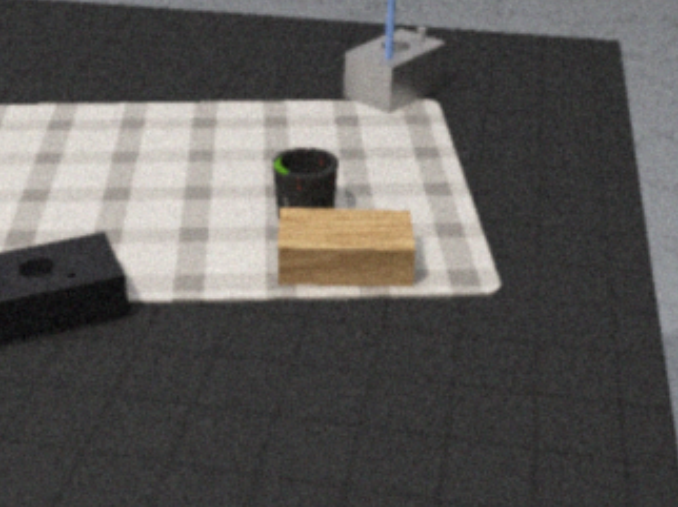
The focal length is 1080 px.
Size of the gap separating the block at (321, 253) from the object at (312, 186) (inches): 0.6
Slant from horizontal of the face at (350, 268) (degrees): 90
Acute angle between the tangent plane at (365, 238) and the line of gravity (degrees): 88
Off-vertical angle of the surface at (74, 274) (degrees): 88
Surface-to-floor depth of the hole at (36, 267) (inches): 0.4
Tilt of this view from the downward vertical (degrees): 58
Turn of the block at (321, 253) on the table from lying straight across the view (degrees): 0
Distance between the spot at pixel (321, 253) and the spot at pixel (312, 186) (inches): 2.2
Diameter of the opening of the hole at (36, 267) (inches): 0.7
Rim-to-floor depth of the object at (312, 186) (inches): 1.0
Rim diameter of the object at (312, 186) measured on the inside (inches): 1.1
